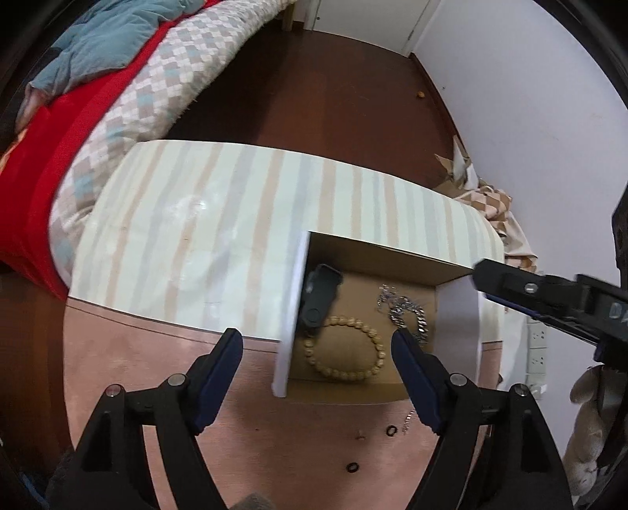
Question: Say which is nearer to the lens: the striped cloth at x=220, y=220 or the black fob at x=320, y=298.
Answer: the black fob

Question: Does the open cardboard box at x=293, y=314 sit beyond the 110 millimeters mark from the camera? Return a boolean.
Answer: true

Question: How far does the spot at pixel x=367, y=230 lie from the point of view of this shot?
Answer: roughly 268 millimeters

